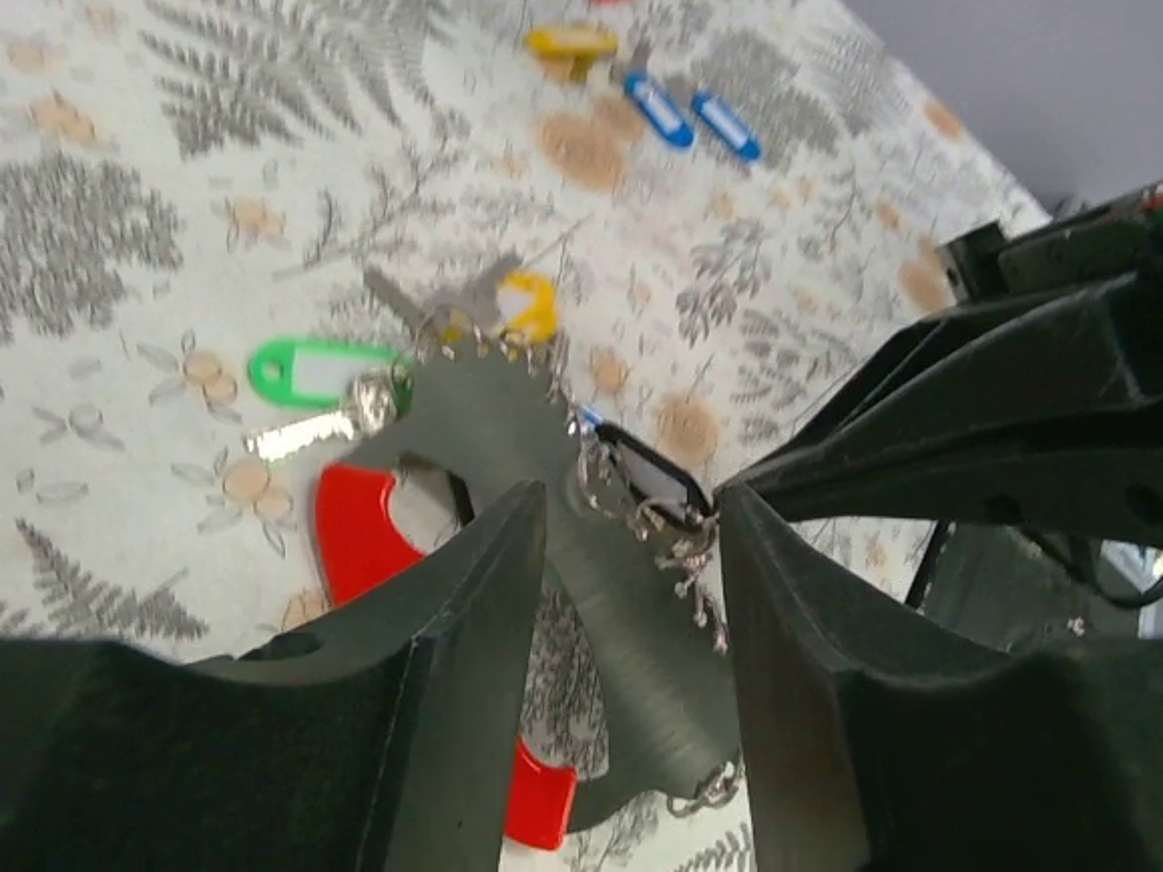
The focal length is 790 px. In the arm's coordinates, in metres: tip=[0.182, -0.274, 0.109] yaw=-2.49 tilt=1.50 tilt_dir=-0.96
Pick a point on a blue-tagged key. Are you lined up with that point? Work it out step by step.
Blue-tagged key: pixel (712, 109)
Where the gripper would land, going straight down: (455, 641)
Offset right in the picture ~ 0.096 m
Offset up in the picture ~ 0.299 m
Picture right, in the arm's axes = (cos(yaw), sin(yaw)) = (cos(-2.49), sin(-2.49)) = (-0.795, -0.606)
Picture up, in the arm's axes = (-sin(yaw), cos(yaw)) = (0.606, -0.795)
Move = offset right * picture right + offset up * picture up = 0.096 * (-0.795, -0.606) + 0.299 * (0.606, -0.795) = (0.105, -0.296) m
Target = tip + move = (0.182, -0.274) + (0.105, -0.296) = (0.287, -0.570) m
Distance to move = sqrt(0.105**2 + (-0.296)**2) = 0.314 m
Lined up (within 0.02 m)? 0.314 >= 0.02, so no
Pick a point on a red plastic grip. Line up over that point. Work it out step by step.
Red plastic grip: pixel (364, 551)
Where the gripper would land, going straight down: (455, 641)
Offset right in the picture ~ -0.031 m
Offset up in the picture ~ 0.017 m
Picture right, in the arm's axes = (cos(yaw), sin(yaw)) = (cos(-2.49), sin(-2.49)) = (-0.795, -0.606)
Picture up, in the arm's axes = (-sin(yaw), cos(yaw)) = (0.606, -0.795)
Move = offset right * picture right + offset up * picture up = -0.031 * (-0.795, -0.606) + 0.017 * (0.606, -0.795) = (0.035, 0.005) m
Target = tip + move = (0.182, -0.274) + (0.035, 0.005) = (0.217, -0.269) m
Distance to move = sqrt(0.035**2 + 0.005**2) = 0.035 m
Already lined up (within 0.02 m)? 0.035 >= 0.02, so no
